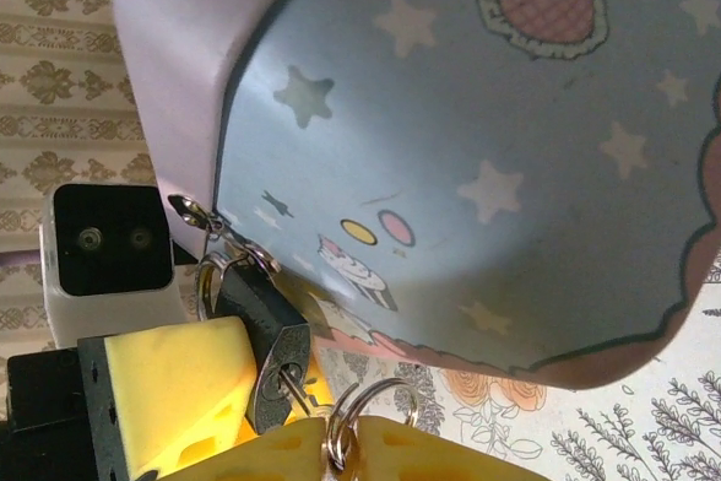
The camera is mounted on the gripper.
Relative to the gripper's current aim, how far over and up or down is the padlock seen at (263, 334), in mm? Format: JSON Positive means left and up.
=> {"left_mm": 17, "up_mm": 11}
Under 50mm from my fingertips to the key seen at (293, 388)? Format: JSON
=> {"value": true}
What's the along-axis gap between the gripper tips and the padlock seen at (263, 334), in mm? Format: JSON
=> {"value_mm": 20}
